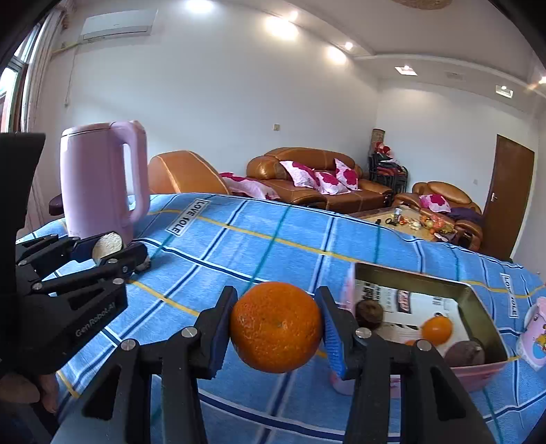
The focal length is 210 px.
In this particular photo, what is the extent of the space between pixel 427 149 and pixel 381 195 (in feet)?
5.425

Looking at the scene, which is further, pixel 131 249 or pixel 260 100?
pixel 260 100

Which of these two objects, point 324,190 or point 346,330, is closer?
point 346,330

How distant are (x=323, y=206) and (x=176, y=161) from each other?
1.457 metres

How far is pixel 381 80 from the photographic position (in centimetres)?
341.6

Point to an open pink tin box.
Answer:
(480,302)

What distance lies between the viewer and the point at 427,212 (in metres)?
2.361

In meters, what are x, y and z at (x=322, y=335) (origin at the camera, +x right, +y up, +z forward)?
(0.024, -0.054, 0.090)

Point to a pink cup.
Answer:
[535,332]

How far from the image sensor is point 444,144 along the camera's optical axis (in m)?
2.753

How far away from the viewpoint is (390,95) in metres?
3.358

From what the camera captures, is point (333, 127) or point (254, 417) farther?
point (333, 127)

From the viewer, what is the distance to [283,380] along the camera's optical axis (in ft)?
0.445

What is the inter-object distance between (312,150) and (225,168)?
3.991ft

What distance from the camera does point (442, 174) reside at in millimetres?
2890

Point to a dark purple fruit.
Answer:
(466, 353)

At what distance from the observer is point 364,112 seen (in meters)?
3.451

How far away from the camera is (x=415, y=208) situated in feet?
8.443

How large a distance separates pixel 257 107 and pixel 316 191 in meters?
1.267

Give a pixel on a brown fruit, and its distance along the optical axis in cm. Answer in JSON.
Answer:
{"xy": [369, 313], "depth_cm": 19.1}

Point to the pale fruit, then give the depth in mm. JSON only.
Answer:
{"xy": [107, 244], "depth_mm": 136}

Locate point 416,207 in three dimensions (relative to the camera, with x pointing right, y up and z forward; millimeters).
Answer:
(2088, 240, 2605)
